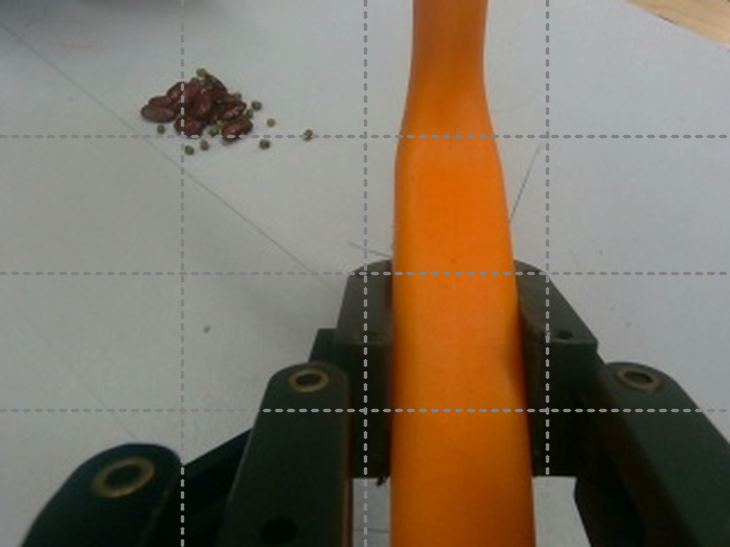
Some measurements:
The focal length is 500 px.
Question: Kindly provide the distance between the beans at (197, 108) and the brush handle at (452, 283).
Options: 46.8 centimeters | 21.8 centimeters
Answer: 21.8 centimeters

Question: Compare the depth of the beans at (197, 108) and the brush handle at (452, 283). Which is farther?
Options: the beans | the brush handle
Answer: the beans

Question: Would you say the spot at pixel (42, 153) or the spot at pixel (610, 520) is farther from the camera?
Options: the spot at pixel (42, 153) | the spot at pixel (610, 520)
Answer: the spot at pixel (42, 153)

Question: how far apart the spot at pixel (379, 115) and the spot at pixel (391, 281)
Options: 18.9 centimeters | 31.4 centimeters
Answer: 18.9 centimeters

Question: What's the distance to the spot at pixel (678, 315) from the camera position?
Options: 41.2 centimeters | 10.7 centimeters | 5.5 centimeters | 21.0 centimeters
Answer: 21.0 centimeters

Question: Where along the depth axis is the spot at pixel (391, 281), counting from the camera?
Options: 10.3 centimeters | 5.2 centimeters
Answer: 10.3 centimeters

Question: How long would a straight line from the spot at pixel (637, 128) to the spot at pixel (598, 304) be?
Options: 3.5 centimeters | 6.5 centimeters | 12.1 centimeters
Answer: 12.1 centimeters

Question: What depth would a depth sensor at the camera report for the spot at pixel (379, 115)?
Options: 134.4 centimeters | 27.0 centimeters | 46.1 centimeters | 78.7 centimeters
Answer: 27.0 centimeters

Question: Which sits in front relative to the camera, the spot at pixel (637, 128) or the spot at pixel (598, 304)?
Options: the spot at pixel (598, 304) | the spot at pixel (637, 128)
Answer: the spot at pixel (598, 304)

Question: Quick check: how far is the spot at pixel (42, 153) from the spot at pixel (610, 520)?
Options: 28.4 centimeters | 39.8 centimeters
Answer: 28.4 centimeters

